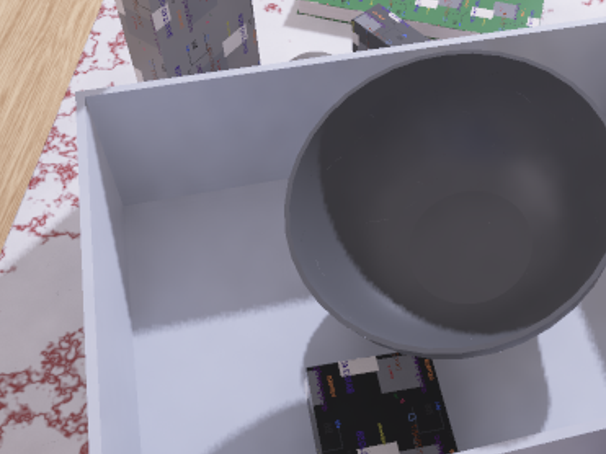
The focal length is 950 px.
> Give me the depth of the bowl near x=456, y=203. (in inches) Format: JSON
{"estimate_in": 23.9}
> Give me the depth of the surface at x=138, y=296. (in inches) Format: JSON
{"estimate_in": 27.1}
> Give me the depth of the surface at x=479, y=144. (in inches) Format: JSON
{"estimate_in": 23.8}
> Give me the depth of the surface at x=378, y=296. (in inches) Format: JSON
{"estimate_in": 22.7}
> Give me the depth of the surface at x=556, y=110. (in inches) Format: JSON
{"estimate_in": 22.1}
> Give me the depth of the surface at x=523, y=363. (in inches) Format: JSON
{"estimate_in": 25.0}
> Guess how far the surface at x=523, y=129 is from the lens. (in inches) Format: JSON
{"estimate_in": 23.1}
